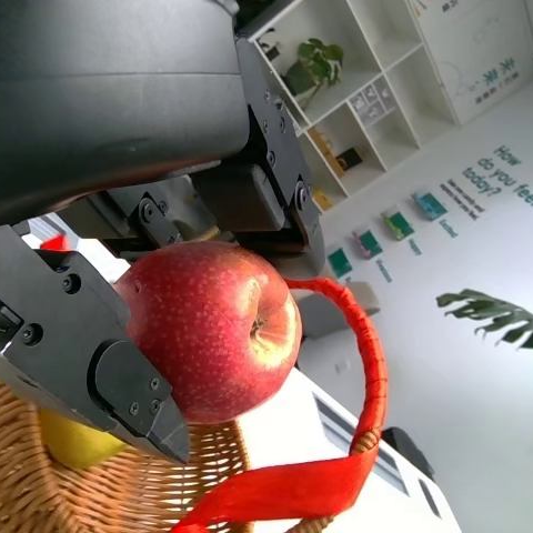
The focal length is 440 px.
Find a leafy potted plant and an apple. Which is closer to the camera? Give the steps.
Leafy potted plant: pixel (317, 69), depth ≈ 340.0 cm
Apple: pixel (215, 319), depth ≈ 13.2 cm
Depths: 13.2 < 340.0
Closer: apple
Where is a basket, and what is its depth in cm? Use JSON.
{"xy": [10, 488], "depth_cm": 17.1}
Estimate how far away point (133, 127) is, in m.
0.072
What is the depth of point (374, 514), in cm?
68.4
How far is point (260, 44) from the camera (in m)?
3.281
